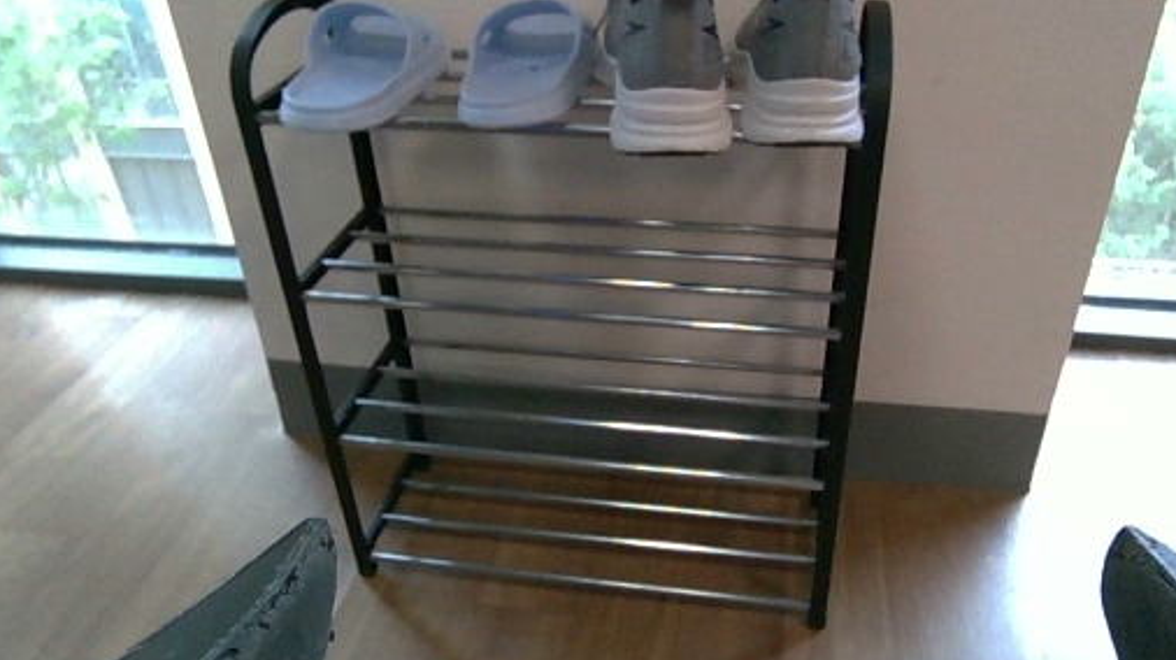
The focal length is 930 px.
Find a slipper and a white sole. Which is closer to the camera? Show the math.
Slipper: pixel (377, 54), depth ≈ 74.2 cm
White sole: pixel (656, 122), depth ≈ 62.4 cm
Compare the depths: 62.4 < 74.2
Closer to the camera: white sole
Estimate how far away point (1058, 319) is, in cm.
94.7
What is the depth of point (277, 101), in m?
0.734
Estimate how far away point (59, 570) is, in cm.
99.2
